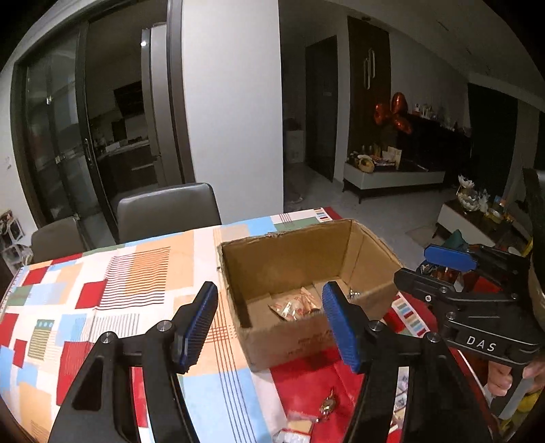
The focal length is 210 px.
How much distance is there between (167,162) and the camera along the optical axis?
130.6 cm

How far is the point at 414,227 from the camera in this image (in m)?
1.847

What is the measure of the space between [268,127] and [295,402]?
1341 mm

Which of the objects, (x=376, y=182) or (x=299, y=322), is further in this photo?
(x=376, y=182)

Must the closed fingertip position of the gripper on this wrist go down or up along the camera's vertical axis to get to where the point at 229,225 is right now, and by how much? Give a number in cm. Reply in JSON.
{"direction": "up", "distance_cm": 5.3}

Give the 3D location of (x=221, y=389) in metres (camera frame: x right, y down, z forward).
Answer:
(-0.074, 0.240, 0.246)

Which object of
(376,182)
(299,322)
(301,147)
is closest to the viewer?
(299,322)

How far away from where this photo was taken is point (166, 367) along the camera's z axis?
0.183 feet

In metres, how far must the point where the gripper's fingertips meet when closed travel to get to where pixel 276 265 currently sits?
0.222

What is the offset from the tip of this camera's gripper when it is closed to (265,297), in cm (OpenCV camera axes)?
(-0.8, 8.9, 25.2)

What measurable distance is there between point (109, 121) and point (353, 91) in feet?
12.240

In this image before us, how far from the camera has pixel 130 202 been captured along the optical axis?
59.6 centimetres

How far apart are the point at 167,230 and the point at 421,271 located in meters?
0.844

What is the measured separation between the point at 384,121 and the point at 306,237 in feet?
8.262

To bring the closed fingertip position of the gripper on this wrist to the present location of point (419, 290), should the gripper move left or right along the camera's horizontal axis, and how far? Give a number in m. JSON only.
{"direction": "right", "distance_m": 0.107}

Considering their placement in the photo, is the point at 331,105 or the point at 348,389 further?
the point at 331,105

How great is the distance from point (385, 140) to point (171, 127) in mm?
2455

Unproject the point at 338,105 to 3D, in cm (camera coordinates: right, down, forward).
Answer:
(86.5, -158.5, 219.6)

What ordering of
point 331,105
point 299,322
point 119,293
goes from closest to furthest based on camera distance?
point 299,322 < point 119,293 < point 331,105

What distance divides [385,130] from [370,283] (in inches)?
104.11

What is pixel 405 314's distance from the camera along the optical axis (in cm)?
33.3

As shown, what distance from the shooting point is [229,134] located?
1175mm

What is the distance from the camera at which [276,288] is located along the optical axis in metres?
0.385

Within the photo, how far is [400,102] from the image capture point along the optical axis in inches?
74.66

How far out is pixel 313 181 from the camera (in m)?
2.849

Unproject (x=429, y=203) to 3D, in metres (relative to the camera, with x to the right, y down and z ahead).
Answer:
(2.218, -0.387, 2.292)

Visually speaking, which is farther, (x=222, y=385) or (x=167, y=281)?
(x=167, y=281)
